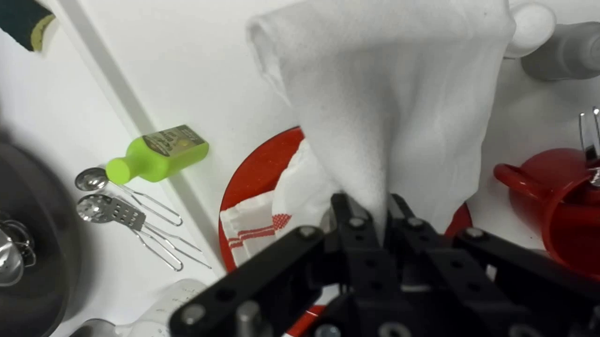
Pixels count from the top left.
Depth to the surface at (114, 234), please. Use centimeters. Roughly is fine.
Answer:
~44 cm
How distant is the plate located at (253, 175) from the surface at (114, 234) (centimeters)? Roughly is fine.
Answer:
~24 cm
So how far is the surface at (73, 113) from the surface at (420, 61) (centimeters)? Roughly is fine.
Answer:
~40 cm
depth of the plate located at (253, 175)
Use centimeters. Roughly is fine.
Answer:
~33 cm
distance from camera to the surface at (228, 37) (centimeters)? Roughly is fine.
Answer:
~33 cm
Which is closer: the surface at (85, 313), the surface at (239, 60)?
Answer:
the surface at (239, 60)
